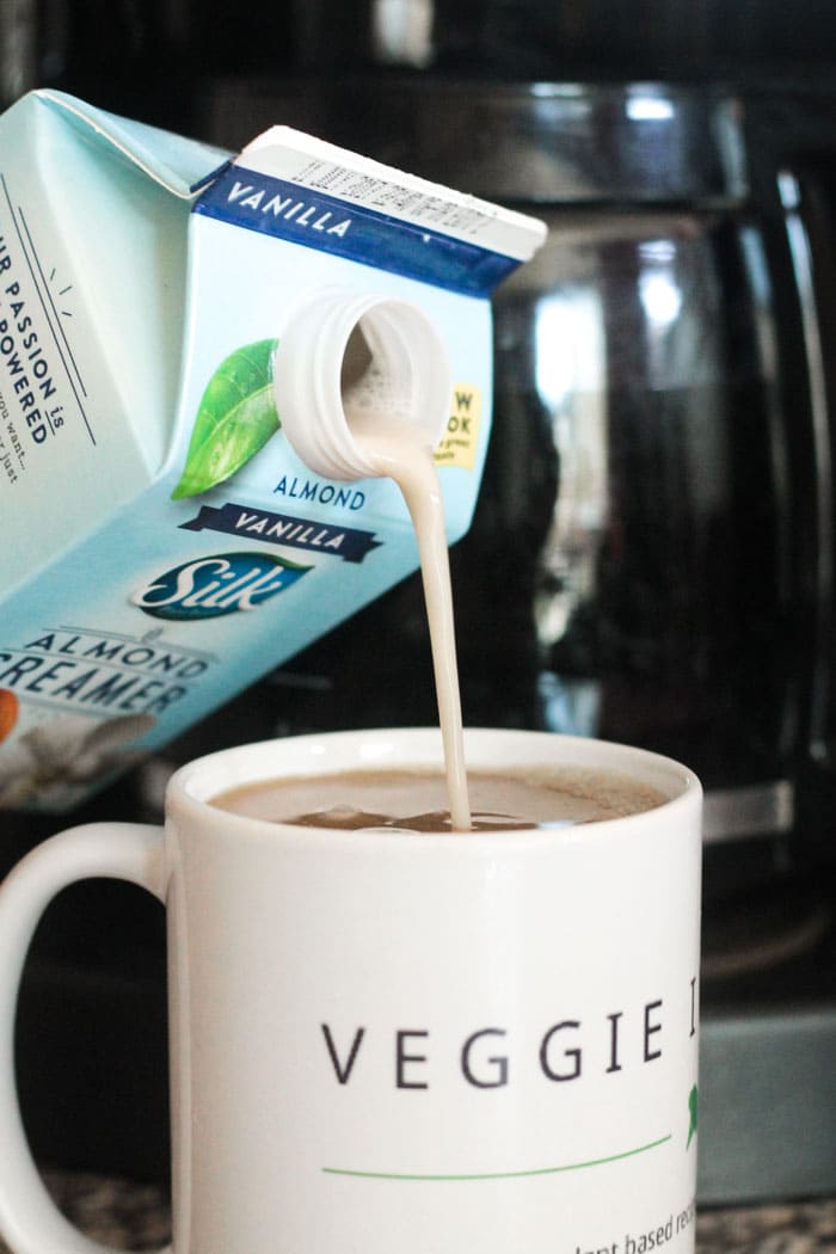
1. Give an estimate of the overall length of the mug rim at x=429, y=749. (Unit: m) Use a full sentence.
End to end, the mug rim at x=429, y=749 spans about 0.082 metres.
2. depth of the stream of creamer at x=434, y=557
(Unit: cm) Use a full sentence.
In this image, the depth of the stream of creamer at x=434, y=557 is roughly 38.0 centimetres.
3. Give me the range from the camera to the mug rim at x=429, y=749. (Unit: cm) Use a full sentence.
In this image, the depth of the mug rim at x=429, y=749 is roughly 39.9 centimetres.
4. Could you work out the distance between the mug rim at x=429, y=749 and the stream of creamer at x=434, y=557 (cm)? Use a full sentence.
The estimated distance from the stream of creamer at x=434, y=557 to the mug rim at x=429, y=749 is 3.6 centimetres.
